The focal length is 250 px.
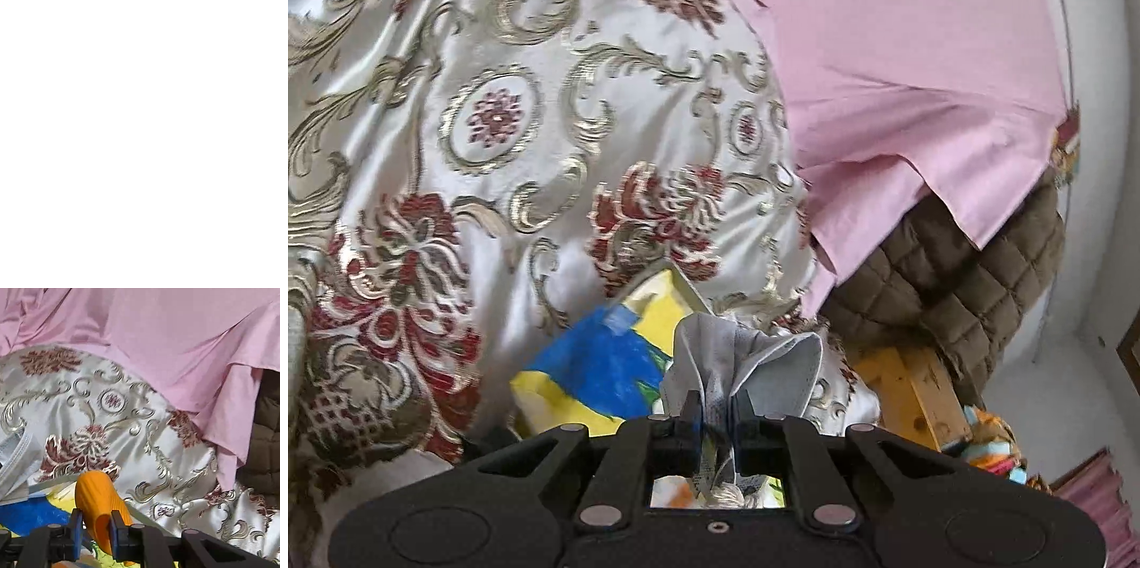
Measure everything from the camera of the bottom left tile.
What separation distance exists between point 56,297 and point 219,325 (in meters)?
0.621

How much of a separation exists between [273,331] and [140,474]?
56.8 cm

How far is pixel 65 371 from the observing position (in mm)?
534

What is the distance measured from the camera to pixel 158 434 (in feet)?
1.665

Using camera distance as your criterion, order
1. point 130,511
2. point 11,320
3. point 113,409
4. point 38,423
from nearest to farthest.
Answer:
point 130,511 < point 38,423 < point 113,409 < point 11,320

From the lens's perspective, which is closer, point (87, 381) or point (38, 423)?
point (38, 423)

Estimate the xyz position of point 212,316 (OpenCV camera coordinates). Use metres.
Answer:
(0.291, -0.428, 0.848)

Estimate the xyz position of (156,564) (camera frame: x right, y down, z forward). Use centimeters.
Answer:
(0.7, 4.1, 6.7)

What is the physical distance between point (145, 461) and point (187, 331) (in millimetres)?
606

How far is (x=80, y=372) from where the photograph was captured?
552 mm

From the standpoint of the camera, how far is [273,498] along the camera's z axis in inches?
21.56

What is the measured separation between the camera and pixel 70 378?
1.711 ft

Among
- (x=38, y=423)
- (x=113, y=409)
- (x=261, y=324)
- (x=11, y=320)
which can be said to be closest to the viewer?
(x=38, y=423)

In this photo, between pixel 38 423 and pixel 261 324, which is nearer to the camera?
pixel 38 423

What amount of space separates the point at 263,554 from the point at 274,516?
0.107 m

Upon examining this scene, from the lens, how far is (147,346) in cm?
85.1

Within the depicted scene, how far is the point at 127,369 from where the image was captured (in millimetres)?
635

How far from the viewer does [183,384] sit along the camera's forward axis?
86.1cm

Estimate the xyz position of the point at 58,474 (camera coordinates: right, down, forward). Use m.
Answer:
(-0.149, 0.085, 0.432)

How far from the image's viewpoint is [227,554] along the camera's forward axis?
2.83 inches

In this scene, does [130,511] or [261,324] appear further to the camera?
[261,324]

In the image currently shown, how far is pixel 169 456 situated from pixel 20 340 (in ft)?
2.148

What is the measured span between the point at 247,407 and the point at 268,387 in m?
0.106
